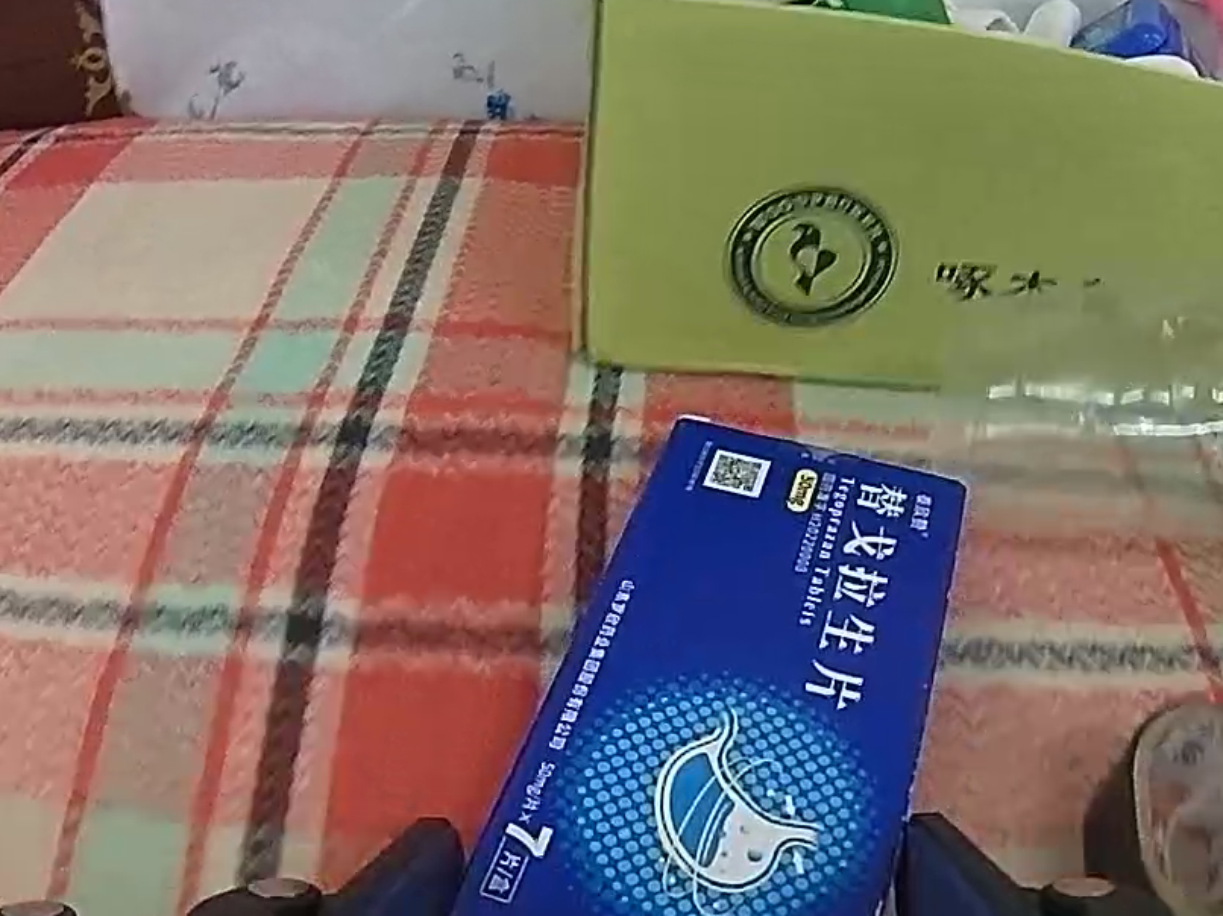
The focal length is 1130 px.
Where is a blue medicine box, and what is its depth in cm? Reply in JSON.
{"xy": [691, 834], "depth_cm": 13.8}
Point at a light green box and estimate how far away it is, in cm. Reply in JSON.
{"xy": [757, 143], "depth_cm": 20.8}
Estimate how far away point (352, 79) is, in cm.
34.7
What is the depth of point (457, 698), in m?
0.185
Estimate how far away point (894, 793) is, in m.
0.143
